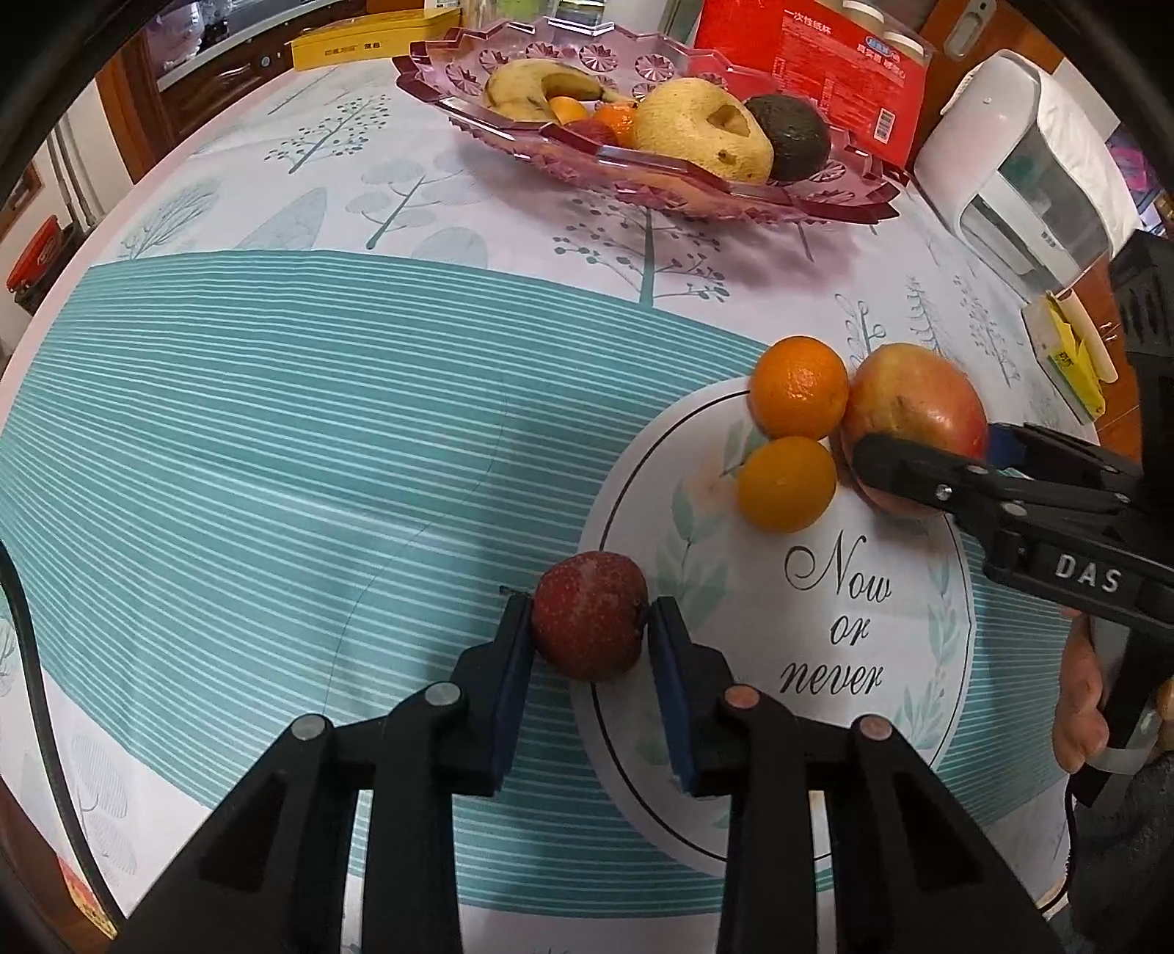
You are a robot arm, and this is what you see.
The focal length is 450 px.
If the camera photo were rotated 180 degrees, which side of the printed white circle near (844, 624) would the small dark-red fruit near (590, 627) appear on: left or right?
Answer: right
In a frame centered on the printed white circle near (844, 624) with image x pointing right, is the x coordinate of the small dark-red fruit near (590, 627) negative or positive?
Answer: negative
